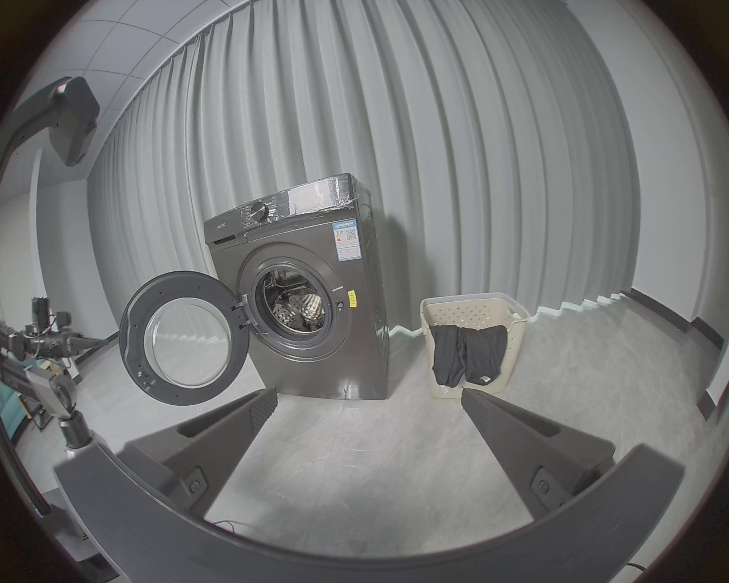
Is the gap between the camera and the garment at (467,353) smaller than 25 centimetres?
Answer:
no
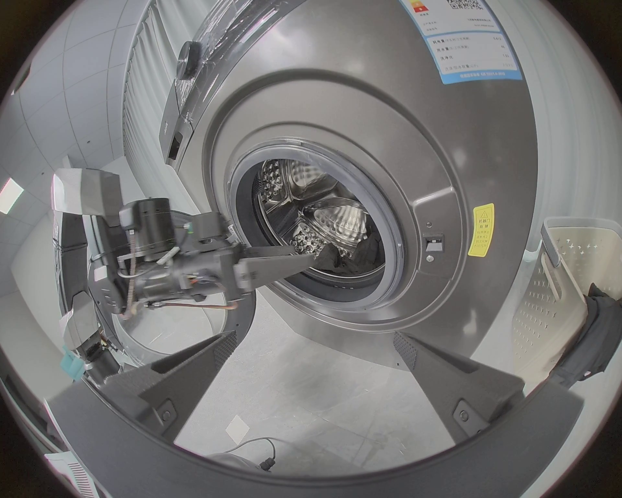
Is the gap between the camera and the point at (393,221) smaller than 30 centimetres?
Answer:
yes
